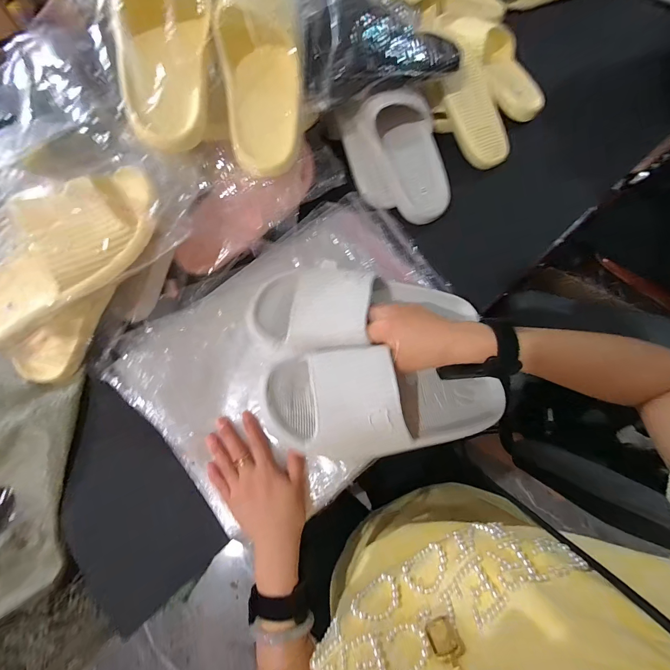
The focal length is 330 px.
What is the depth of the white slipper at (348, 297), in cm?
38.7
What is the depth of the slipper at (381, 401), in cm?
35.3
